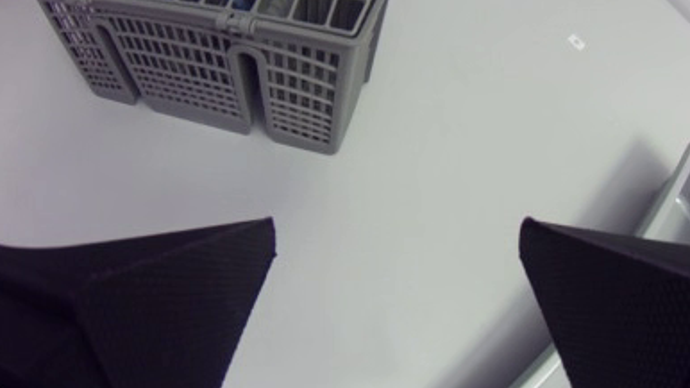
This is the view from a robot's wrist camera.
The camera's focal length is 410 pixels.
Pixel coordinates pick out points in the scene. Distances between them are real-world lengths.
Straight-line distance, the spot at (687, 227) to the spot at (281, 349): 34.7cm.
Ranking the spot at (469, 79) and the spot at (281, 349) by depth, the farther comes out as the spot at (469, 79).
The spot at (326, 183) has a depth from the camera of 27.2cm.
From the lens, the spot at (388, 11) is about 33.3cm away.
